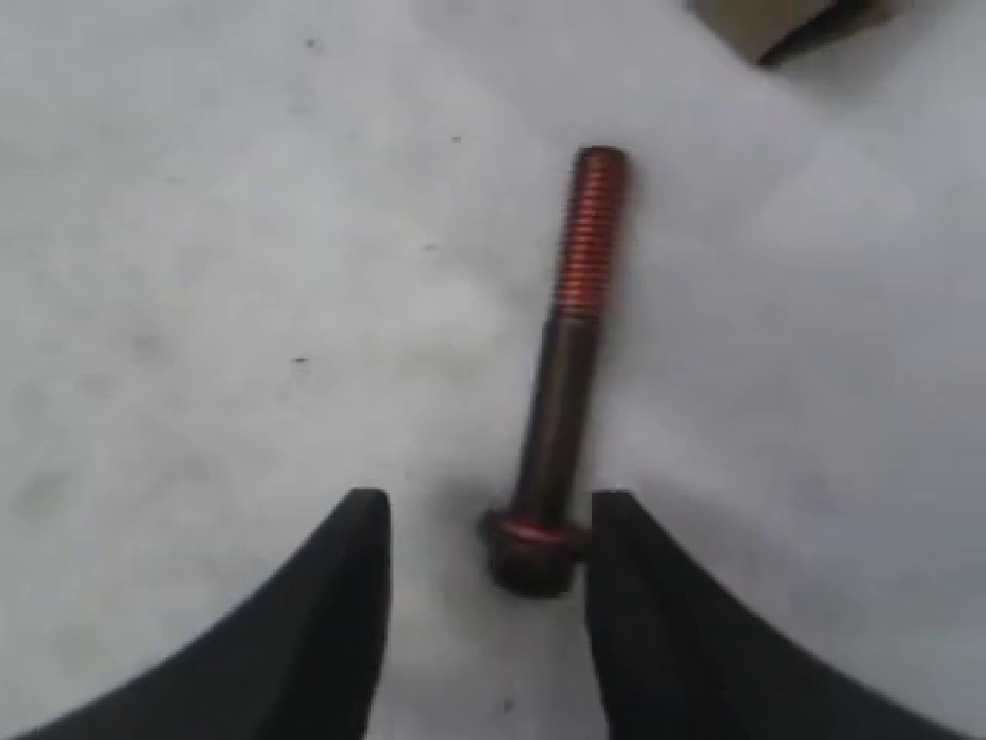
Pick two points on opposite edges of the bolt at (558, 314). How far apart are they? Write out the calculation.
Actual size ≈ 7.6 cm
Endpoints: (526, 594), (578, 153)
Size in the image = sqrt((578 - 526)^2 + (594 - 153)^2) = 444 px
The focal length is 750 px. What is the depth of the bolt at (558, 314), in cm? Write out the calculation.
Depth = focal length * actual size / size in the image = 750 * 7.6 / 444 = 12.8 cm
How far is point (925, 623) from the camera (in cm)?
13.3
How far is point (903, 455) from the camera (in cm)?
13.1
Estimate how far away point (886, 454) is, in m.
0.131
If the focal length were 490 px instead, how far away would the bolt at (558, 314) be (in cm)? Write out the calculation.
Depth = focal length * actual size / size in the image = 490 * 7.6 / 444 = 8.4 cm
